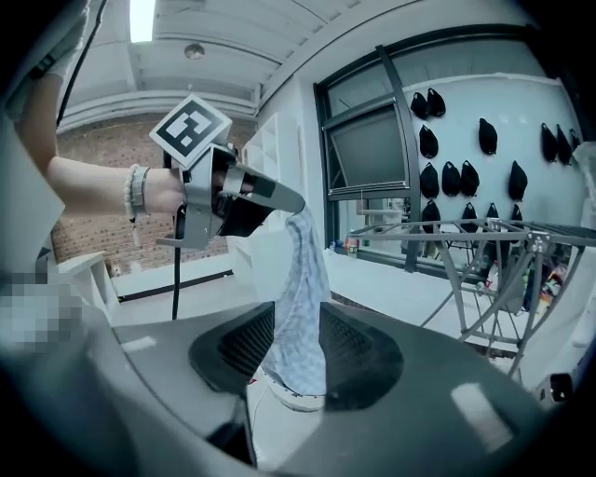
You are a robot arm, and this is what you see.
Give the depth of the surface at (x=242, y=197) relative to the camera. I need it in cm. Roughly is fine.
14 cm

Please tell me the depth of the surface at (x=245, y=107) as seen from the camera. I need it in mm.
1587 mm

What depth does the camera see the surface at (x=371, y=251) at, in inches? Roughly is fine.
55 in

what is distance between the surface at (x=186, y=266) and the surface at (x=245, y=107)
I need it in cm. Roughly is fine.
242 cm

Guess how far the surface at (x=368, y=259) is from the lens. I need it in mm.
1323 mm

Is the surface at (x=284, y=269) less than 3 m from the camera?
Yes

